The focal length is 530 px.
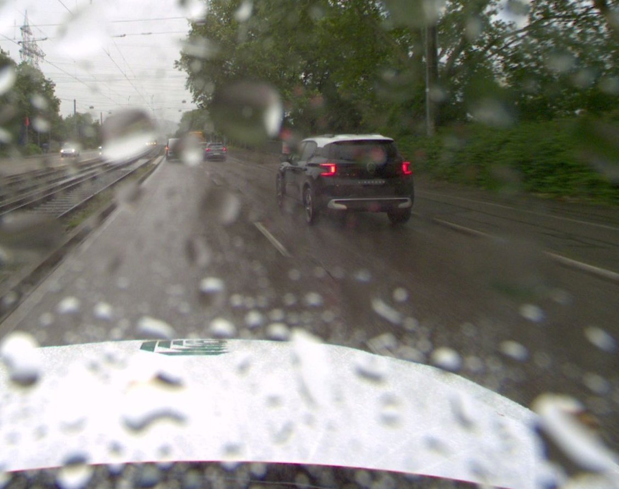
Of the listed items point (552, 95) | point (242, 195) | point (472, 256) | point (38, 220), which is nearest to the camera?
point (472, 256)

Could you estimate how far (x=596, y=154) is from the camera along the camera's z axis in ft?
40.3

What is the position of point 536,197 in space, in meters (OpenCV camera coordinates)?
(4.70, -1.13, 13.17)

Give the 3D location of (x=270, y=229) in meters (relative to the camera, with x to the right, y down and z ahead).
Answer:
(-0.72, -0.25, 9.31)

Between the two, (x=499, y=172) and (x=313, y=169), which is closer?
(x=313, y=169)

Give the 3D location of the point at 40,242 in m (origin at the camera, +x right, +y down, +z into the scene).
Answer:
(-4.50, 0.06, 8.33)

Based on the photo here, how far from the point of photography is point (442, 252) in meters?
8.67

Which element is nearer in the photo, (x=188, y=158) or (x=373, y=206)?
(x=373, y=206)

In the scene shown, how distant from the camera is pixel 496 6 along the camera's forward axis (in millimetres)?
26280

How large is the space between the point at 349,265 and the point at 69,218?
244 inches

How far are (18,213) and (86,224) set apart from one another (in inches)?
187

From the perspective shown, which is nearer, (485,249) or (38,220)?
(485,249)

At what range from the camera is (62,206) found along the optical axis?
44.3 feet

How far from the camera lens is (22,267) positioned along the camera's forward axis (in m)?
6.35

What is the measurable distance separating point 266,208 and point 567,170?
277 inches

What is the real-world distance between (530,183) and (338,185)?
7228mm

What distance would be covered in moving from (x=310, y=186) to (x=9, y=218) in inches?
294

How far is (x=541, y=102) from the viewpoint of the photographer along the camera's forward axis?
17966 mm

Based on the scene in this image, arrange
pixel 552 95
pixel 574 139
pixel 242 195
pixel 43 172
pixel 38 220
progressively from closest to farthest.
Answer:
pixel 38 220, pixel 574 139, pixel 242 195, pixel 552 95, pixel 43 172

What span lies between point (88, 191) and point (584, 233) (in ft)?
46.8

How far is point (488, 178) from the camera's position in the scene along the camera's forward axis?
15.7 m

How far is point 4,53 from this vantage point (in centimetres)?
6251

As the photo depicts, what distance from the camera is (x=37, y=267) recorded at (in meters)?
5.68
